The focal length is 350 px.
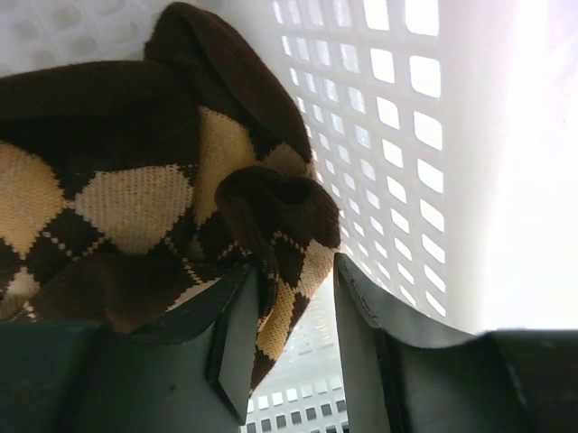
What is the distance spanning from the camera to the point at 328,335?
252 millimetres

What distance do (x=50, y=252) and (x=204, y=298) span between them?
77 mm

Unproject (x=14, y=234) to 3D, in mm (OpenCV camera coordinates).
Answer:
(-99, 6, 124)

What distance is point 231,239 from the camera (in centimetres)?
15.0

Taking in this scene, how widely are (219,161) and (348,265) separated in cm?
6.5

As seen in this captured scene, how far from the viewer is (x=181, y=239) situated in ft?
0.485

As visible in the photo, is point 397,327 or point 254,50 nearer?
point 397,327

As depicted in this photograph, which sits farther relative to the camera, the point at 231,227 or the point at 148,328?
the point at 231,227

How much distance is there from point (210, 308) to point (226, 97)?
0.275 feet

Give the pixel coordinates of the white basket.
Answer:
(397, 135)

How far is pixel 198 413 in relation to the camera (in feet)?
0.221

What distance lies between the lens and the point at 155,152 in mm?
131

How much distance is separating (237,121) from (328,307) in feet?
0.467

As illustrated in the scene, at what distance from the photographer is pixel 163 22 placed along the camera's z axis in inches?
4.92

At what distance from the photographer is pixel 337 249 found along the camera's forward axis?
0.497 feet

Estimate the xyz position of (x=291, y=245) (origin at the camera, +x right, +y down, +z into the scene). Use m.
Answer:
(-0.001, 0.011, 0.141)

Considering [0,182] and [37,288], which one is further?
[37,288]

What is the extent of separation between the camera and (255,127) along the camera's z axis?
14.2 centimetres
